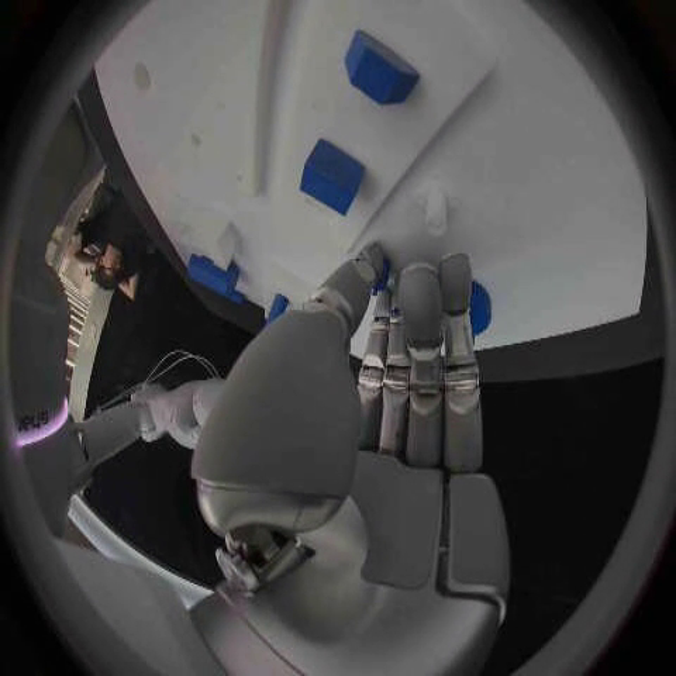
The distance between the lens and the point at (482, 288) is 104 millimeters.
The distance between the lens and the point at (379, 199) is 84 millimeters.
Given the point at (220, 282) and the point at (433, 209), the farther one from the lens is the point at (220, 282).
